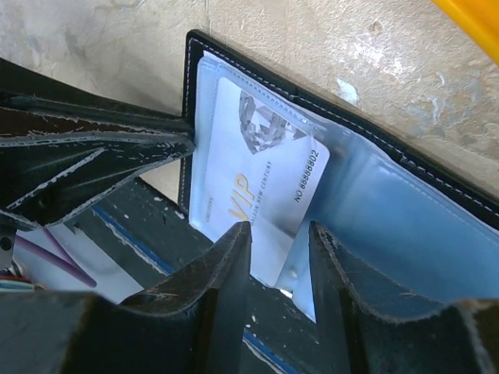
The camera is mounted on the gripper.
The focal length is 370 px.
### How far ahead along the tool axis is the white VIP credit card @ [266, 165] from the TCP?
1.6 centimetres

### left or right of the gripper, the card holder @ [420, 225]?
Right

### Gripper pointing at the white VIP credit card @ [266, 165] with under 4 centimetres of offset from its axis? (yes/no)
Yes

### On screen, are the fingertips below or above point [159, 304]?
Above

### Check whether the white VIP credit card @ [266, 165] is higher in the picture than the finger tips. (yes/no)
Yes

